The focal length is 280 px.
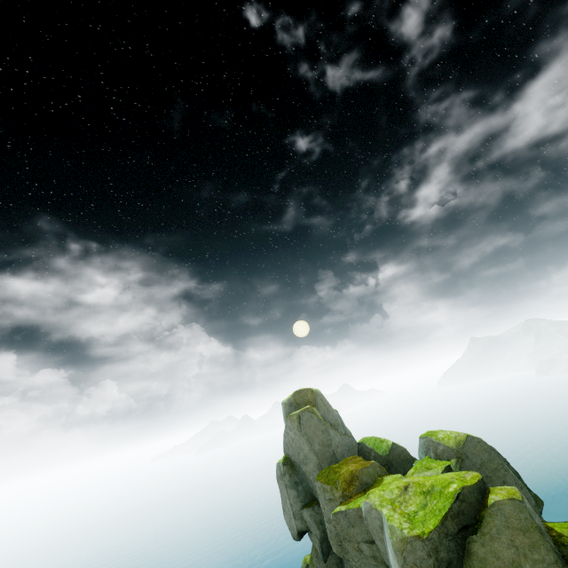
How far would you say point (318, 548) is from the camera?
1223 cm

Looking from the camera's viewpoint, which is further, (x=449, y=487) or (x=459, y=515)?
(x=449, y=487)

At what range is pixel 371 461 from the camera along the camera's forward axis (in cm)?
1182

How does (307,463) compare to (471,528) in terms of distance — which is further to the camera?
(307,463)

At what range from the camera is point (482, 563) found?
21.1ft

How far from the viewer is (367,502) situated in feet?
27.2

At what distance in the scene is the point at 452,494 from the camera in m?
7.41

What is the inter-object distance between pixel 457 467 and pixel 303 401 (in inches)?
294

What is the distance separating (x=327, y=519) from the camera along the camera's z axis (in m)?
10.9

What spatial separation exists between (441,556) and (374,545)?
2749 mm

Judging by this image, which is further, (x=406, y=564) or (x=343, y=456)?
(x=343, y=456)

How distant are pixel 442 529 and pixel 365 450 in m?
6.56

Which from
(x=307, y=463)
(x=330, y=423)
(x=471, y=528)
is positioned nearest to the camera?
(x=471, y=528)

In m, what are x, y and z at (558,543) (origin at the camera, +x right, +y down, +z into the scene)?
(6.23, 5.89, 6.44)

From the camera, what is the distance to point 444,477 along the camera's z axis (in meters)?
8.27

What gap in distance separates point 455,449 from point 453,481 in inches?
92.6

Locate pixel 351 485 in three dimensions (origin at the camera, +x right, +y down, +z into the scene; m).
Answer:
(2.52, 7.47, 10.55)

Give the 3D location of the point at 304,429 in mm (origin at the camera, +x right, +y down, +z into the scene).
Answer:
(1001, 7004, 13625)

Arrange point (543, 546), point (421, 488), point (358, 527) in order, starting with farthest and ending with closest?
point (358, 527) → point (421, 488) → point (543, 546)

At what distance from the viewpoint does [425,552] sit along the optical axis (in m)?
6.61

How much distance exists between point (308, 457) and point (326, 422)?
1724mm

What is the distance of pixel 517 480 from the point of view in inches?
374

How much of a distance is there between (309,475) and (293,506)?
160 centimetres
